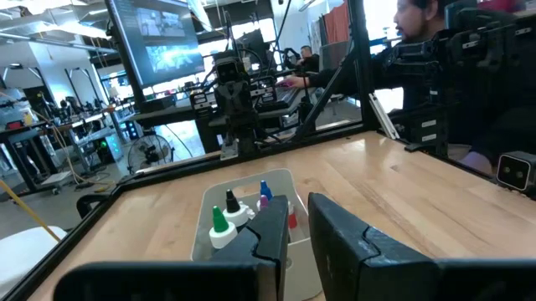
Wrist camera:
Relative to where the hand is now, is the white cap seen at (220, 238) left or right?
Left

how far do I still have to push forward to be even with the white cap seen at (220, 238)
0.130 m

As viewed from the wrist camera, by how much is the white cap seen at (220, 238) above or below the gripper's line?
0.118 m down

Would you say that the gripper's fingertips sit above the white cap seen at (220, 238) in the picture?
Yes

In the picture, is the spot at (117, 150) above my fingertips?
Yes

